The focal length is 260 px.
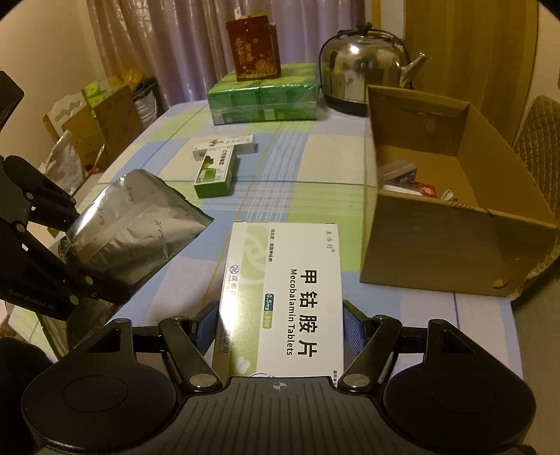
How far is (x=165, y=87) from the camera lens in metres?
1.404

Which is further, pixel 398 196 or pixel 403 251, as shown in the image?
pixel 403 251

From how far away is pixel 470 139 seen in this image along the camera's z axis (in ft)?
1.171

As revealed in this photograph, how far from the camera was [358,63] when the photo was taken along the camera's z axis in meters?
0.493

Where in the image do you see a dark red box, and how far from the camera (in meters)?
(254, 49), 0.484 meters

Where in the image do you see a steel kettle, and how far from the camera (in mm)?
(364,70), 498 mm

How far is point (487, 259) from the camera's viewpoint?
0.657ft

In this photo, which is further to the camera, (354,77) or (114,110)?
(114,110)

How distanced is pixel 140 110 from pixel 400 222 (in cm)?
163.2

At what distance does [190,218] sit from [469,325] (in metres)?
0.307

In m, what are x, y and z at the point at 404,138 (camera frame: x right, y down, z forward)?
(0.246, -0.202, 0.442)

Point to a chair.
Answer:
(539, 137)

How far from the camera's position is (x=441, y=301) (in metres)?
0.251

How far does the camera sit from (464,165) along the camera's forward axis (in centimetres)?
39.5

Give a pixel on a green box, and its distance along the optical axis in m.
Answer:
[215, 172], 0.413 m

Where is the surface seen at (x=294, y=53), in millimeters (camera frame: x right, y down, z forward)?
(91, -1094, 1231)

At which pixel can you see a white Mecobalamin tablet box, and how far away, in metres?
(284, 298), 0.126 metres

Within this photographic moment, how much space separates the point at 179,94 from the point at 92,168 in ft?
2.668

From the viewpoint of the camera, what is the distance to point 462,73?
20.25 inches

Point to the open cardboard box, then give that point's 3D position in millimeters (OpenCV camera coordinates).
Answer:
(452, 252), at (163, 10, 208)

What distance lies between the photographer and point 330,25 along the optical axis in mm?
1050

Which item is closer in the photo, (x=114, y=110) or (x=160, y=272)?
(x=160, y=272)
